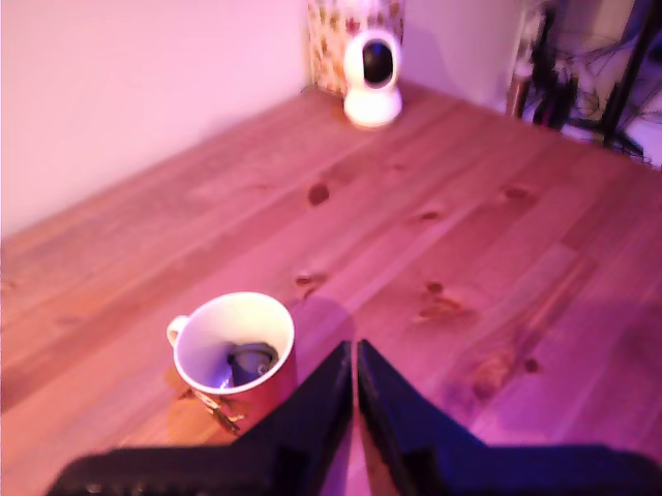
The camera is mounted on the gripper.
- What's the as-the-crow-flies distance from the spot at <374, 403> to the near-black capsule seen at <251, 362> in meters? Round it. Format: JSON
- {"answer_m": 0.28}
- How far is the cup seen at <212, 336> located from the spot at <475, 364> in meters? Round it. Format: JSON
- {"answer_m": 0.21}
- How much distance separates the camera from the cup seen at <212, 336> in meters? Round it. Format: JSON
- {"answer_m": 0.36}
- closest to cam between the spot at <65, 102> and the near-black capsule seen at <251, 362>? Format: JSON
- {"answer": "near-black capsule seen at <251, 362>"}
